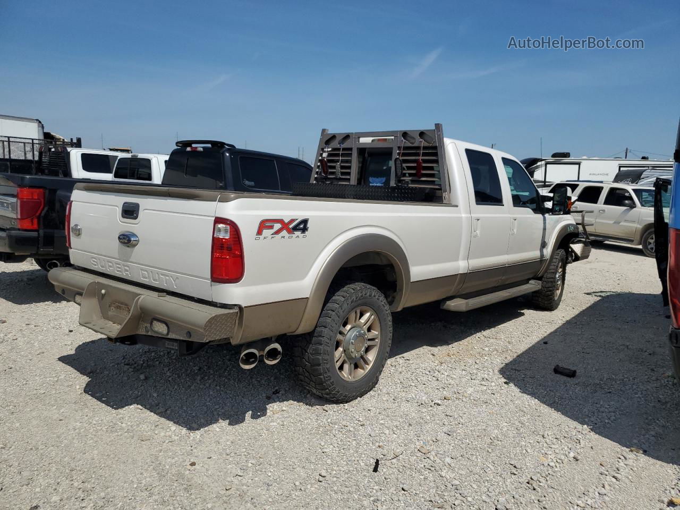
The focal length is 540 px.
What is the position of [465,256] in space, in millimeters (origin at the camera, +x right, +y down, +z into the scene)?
(1178, 13, 5078)

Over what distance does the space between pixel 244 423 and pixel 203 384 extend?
0.73 meters

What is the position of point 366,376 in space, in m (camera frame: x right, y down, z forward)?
(0.21, 0.93, 4.13)

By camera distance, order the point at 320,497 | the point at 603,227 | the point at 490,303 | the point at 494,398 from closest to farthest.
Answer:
1. the point at 320,497
2. the point at 494,398
3. the point at 490,303
4. the point at 603,227

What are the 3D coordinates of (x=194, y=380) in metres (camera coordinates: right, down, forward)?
(-1.18, 1.02, 4.38)

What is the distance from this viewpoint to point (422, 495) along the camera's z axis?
2977 mm

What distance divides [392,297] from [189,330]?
1914 mm

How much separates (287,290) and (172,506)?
135 cm

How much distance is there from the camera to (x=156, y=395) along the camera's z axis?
410 cm

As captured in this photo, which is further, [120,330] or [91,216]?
[91,216]

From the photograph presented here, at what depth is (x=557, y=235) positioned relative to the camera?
6.85m

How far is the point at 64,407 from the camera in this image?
3.85 metres

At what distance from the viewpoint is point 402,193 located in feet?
16.5

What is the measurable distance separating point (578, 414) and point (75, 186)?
13.8 ft

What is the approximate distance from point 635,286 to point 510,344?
191 inches

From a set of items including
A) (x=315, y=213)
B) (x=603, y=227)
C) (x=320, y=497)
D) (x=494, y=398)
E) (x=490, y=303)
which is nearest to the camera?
(x=320, y=497)

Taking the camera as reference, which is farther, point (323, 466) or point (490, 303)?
point (490, 303)

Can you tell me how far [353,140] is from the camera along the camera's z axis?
235 inches

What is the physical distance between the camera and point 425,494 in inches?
118

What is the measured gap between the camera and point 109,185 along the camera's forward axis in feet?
12.9

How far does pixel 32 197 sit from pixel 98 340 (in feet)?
7.17

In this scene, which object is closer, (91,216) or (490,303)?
(91,216)

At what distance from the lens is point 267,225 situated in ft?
10.6
